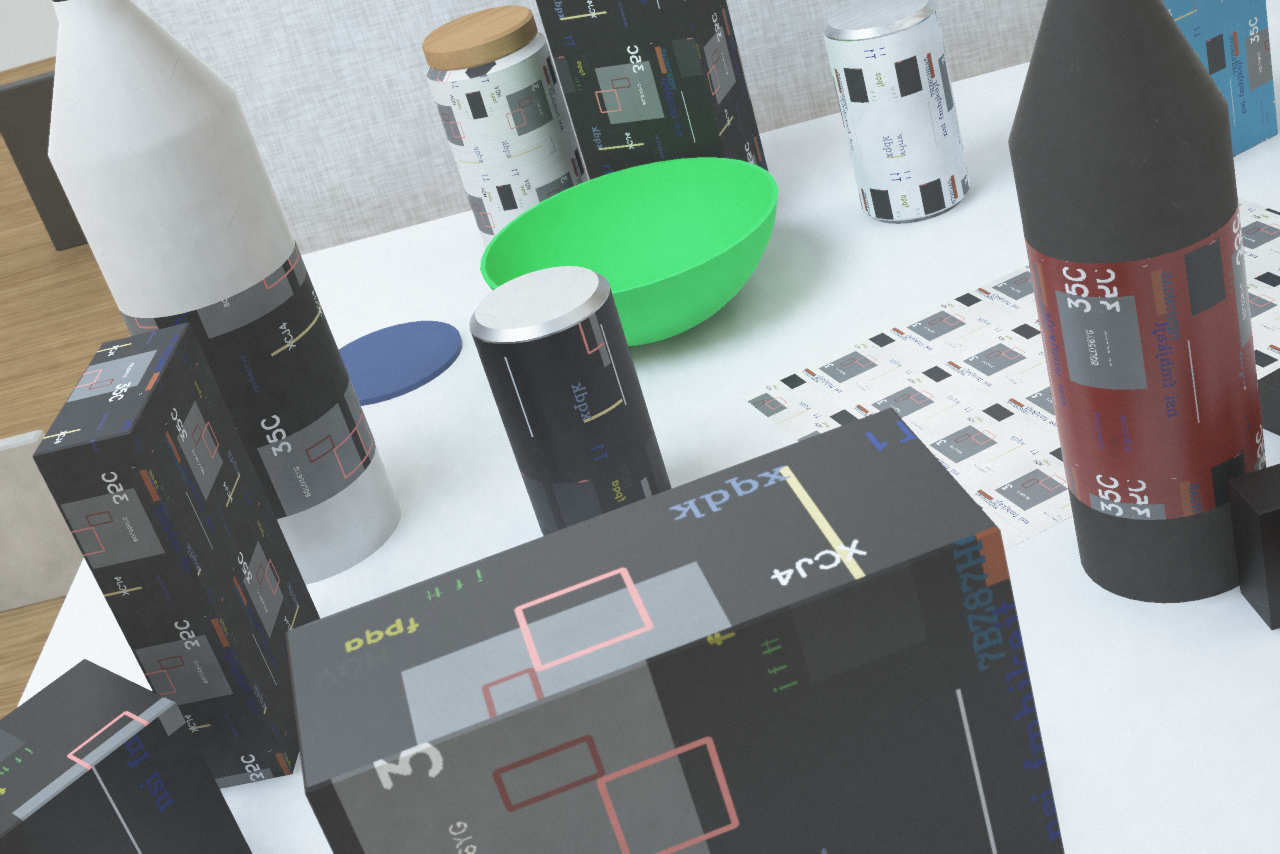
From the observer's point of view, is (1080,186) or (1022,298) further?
(1022,298)

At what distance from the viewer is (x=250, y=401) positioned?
81.4cm

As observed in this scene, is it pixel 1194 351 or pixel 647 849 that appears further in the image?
pixel 1194 351

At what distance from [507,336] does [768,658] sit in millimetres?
403

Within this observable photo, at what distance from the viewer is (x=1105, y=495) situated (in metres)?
0.667

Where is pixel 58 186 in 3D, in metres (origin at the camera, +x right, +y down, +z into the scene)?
(-1.196, -0.495, 3.590)

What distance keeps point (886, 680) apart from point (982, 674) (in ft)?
0.077

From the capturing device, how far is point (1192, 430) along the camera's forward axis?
63.9 cm

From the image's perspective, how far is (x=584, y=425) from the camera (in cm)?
78.0

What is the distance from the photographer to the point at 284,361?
2.677ft

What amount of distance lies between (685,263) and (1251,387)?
46.2cm

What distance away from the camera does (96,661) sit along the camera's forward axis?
33.65 inches

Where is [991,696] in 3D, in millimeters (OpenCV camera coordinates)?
(80, 62, 399)

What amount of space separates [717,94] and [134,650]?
0.517 metres

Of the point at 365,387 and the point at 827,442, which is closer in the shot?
the point at 827,442

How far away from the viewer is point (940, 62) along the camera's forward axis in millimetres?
999

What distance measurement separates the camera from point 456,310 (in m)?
1.104
